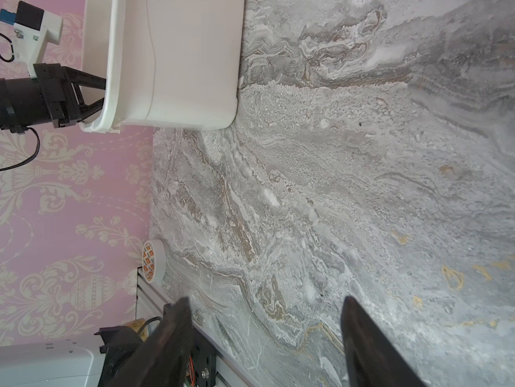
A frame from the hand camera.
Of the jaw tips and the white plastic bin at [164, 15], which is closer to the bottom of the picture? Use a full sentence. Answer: The jaw tips are nearer the bottom of the picture than the white plastic bin at [164, 15].
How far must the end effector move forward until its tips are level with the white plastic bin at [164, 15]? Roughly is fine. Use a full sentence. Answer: Counting only the direction the gripper points, the white plastic bin at [164, 15] is ahead of the jaw tips by 28 cm.
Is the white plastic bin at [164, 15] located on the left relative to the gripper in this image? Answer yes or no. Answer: Yes
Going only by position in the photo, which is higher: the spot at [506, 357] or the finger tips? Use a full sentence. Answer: The finger tips are higher in the photo.
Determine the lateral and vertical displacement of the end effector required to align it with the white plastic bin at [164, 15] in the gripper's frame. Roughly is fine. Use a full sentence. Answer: To center the white plastic bin at [164, 15] on the tool axis, the gripper moves 12 cm to the left and 10 cm up.
